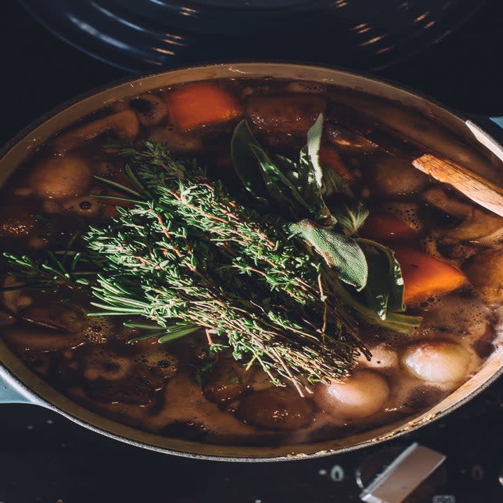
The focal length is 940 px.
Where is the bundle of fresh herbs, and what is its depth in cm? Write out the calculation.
Position in the image: (239, 258)
Edge pixels: (7, 256), (401, 292)
Size in pixels = sqrt((401 - 7)^2 + (292 - 256)^2) = 396 px
Physical size: about 17.3 cm
Distance = focal length * physical size / size in pixels = 940 * 17.3 / 396 = 41.1 cm
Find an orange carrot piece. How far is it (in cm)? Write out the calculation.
Position in the image: (200, 105)
Edge pixels: (168, 105), (239, 105)
Size in pixels = 239 - 168 = 71 px
Physical size: about 3.4 cm
Distance = focal length * physical size / size in pixels = 940 * 3.4 / 71 = 45.0 cm
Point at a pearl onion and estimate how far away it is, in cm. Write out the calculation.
Position in the image: (353, 395)
Edge pixels: (316, 402), (388, 389)
Size in pixels = sqrt((388 - 316)^2 + (402 - 389)^2) = 73 px
Physical size: about 3.6 cm
Distance = focal length * physical size / size in pixels = 940 * 3.6 / 73 = 46.4 cm
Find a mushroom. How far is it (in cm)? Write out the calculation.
Position in the image: (98, 128)
Edge pixels: (52, 144), (137, 119)
Size in pixels = sqrt((137 - 52)^2 + (144 - 119)^2) = 89 px
Physical size: about 4.2 cm
Distance = focal length * physical size / size in pixels = 940 * 4.2 / 89 = 44.4 cm
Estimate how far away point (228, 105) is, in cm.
44.4
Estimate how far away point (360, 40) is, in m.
0.50
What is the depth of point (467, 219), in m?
0.45
